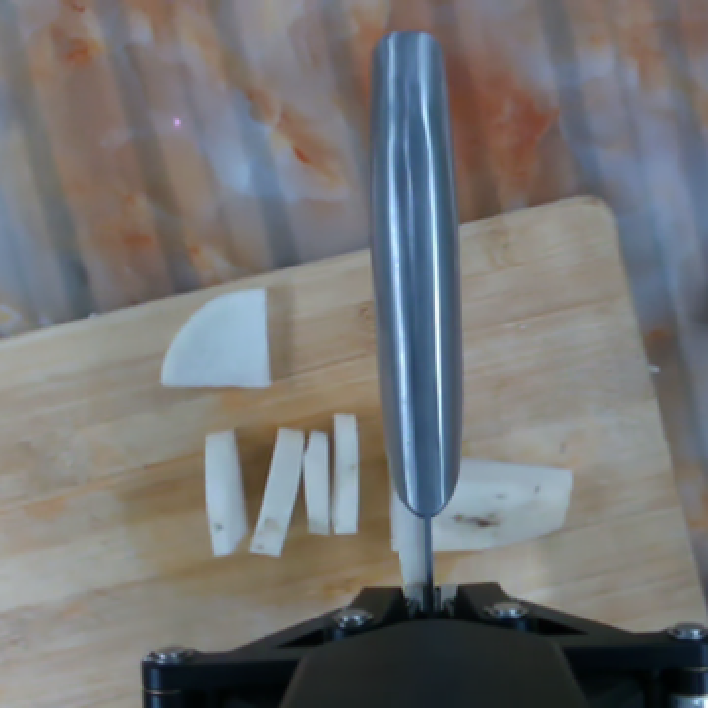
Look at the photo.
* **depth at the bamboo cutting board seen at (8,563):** 34 centimeters
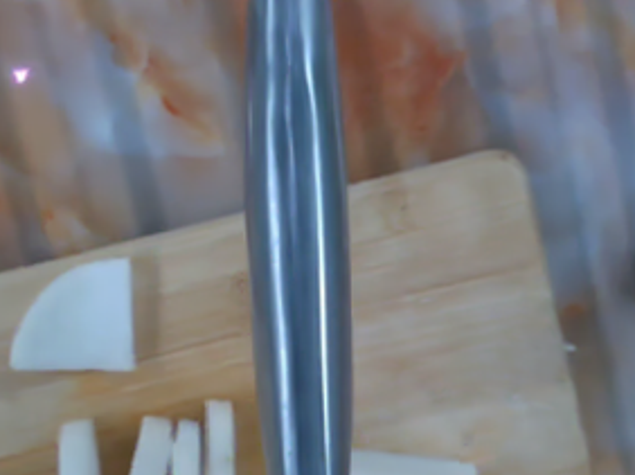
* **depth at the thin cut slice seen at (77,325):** 32 centimeters
